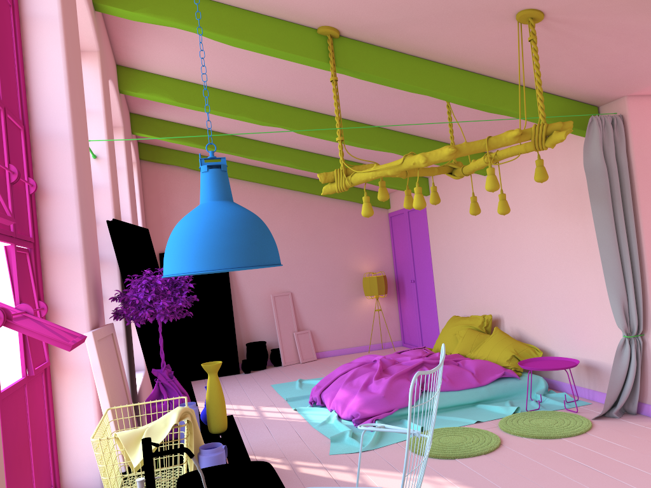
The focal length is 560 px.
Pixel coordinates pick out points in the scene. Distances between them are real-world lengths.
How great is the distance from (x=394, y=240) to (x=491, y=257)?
11.2 ft

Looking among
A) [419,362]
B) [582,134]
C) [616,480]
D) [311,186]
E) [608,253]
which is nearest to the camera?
[616,480]

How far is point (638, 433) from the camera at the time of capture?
4.77 meters

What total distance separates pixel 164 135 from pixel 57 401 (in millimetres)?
5969

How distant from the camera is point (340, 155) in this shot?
15.4 feet

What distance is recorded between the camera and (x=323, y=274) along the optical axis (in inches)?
414

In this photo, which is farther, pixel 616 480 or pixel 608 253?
pixel 608 253

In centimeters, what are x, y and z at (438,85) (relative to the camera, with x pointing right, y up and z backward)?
(100, 146, -499)

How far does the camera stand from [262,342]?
9.77 meters

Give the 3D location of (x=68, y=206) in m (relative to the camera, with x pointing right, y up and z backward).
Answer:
(-1.26, 0.22, -2.78)

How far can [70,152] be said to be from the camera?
2.79m

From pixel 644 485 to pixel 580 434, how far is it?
3.65ft

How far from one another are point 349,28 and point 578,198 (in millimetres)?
2976

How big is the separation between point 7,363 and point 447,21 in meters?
3.72

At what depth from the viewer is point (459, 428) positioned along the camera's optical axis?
5306mm

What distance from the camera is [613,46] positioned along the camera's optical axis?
4.29m

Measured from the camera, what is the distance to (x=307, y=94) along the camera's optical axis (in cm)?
625

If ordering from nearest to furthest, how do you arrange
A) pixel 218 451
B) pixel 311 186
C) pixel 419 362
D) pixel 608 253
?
pixel 218 451 < pixel 608 253 < pixel 419 362 < pixel 311 186

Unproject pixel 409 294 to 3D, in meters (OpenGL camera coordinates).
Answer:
(1.53, -0.81, -10.34)

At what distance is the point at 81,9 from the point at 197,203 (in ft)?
19.7

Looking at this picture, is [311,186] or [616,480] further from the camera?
[311,186]

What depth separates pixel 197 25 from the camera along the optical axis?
4.48m

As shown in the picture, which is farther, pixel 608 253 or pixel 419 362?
pixel 419 362
